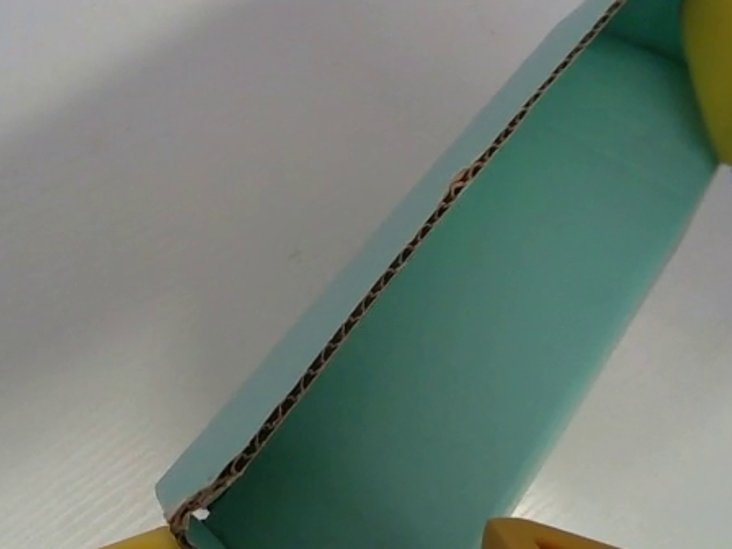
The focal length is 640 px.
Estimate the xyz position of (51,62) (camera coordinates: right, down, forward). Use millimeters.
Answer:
(-100, -67, 202)

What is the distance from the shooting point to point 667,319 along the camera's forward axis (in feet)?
0.86

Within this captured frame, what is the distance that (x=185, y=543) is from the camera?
0.255ft

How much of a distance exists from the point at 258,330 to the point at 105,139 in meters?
0.08

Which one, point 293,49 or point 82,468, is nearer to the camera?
point 82,468

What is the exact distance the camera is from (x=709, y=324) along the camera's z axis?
0.27 m

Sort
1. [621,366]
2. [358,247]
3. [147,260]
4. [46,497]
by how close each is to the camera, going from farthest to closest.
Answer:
[621,366] → [358,247] → [147,260] → [46,497]

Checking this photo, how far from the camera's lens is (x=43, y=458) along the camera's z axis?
0.18 m

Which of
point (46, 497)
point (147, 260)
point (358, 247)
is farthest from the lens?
point (358, 247)

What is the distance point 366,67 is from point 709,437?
0.650 feet

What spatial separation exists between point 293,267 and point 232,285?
2.2 cm

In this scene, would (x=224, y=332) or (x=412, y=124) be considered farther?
(x=412, y=124)

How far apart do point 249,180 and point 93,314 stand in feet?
0.22

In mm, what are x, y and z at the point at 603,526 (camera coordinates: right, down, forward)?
(88, 94, 236)

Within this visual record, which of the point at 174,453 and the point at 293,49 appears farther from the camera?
the point at 293,49

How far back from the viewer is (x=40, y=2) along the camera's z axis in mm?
204

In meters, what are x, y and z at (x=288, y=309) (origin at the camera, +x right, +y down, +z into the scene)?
(-0.026, 0.012, 0.214)

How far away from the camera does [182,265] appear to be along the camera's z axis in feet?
0.67

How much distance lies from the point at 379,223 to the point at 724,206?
0.16 m

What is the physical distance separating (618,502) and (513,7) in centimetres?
19.7

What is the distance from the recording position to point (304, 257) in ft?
0.72

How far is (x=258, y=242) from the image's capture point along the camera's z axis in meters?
0.21

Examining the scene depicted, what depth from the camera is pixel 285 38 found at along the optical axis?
230 millimetres
